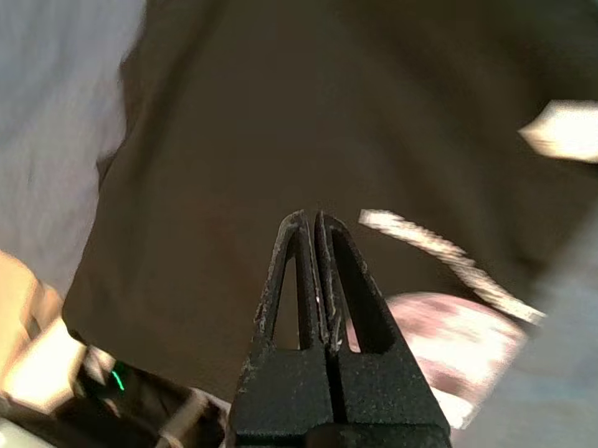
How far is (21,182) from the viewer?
0.887ft

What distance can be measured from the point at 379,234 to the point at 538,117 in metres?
0.10

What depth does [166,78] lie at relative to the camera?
0.23 m

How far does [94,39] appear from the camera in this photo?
0.764 feet

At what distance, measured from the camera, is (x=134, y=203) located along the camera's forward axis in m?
0.25

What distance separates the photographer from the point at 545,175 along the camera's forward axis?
22.0cm

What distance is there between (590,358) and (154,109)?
29.8 cm

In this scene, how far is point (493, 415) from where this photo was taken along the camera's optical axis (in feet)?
0.88

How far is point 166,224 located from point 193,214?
2.0cm

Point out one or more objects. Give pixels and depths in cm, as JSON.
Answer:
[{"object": "black cloth", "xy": [264, 124], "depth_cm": 22.7}]

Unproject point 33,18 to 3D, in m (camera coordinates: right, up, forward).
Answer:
(-0.164, 0.127, 0.237)

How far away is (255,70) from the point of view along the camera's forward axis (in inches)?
8.59

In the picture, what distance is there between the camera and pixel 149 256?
0.852 ft

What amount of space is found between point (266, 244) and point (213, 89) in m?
0.10

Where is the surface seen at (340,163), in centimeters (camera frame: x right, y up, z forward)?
(2.3, 3.5, 23.3)
